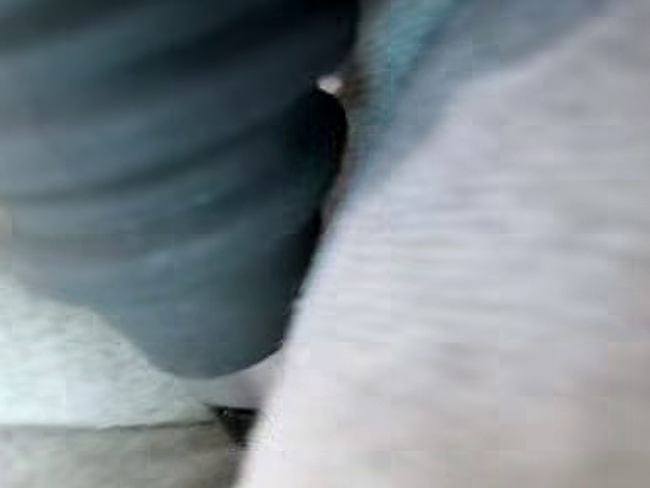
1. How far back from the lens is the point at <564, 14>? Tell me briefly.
Close to 7.8 centimetres.
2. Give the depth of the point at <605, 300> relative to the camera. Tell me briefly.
About 5.9 centimetres from the camera.
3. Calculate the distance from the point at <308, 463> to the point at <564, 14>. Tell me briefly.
Looks like 8.1 centimetres.
